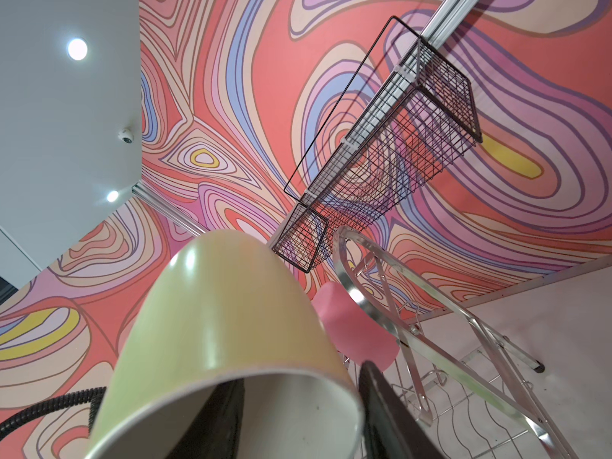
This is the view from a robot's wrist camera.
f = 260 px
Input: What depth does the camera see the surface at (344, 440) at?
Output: 8.7 centimeters or so.
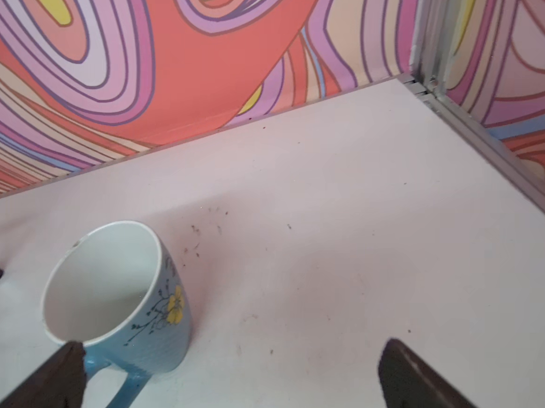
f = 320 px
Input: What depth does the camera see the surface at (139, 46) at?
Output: 37.2 centimeters or so.
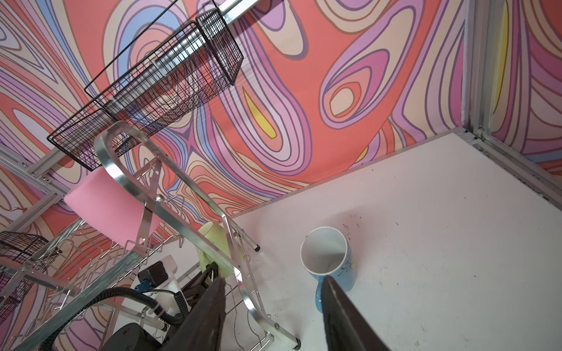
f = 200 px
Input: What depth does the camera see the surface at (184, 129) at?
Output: 56.0 centimeters or so.
